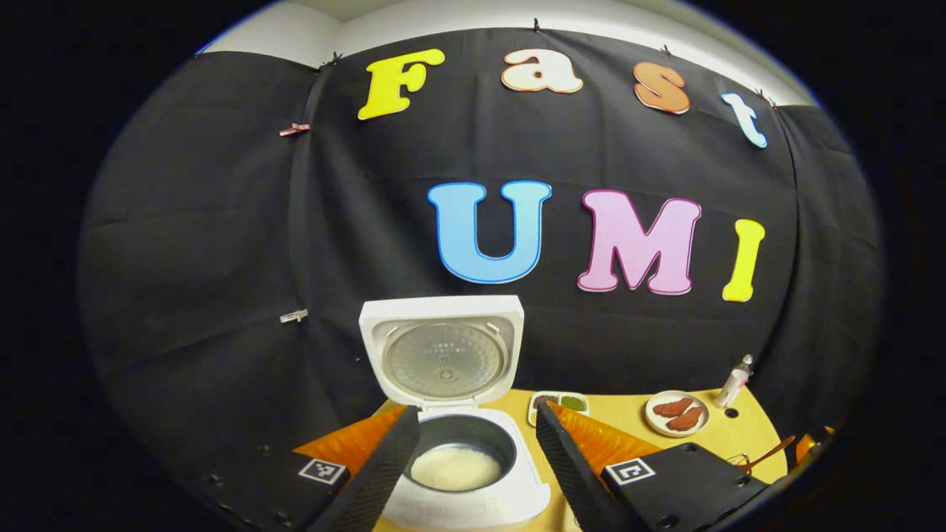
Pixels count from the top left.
- Can I get the width of the lid at pixel (440, 340)?
(a) 0.245 m
(b) 0.501 m
(c) 1.025 m
- (a) 0.245 m
